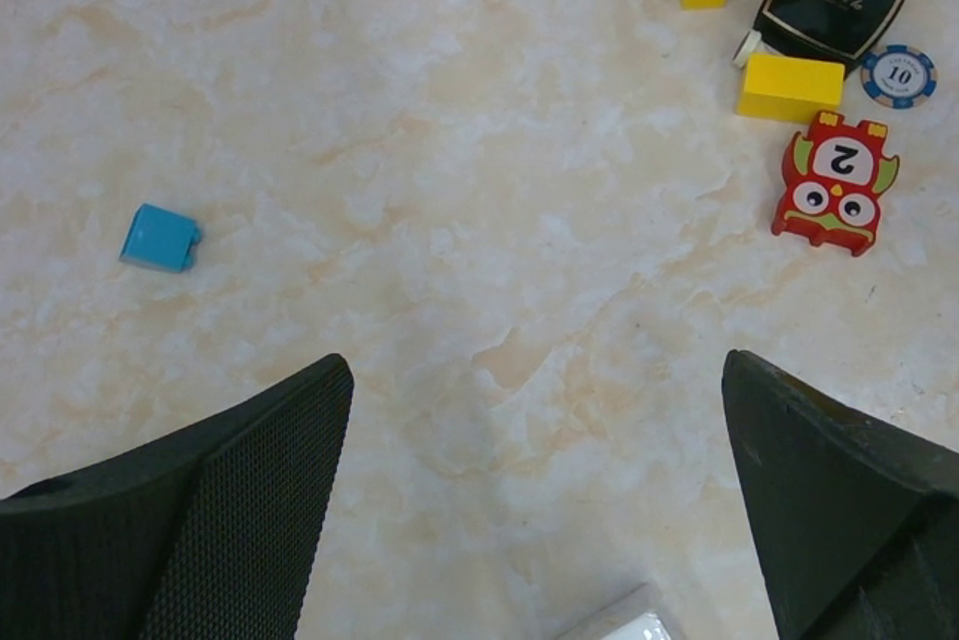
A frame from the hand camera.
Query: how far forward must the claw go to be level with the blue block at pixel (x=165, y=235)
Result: ~6.8 inches
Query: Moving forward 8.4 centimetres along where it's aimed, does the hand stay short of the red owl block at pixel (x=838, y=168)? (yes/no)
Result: yes
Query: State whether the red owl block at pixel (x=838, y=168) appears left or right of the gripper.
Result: right
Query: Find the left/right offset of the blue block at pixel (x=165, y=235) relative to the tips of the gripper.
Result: left 8.3 inches
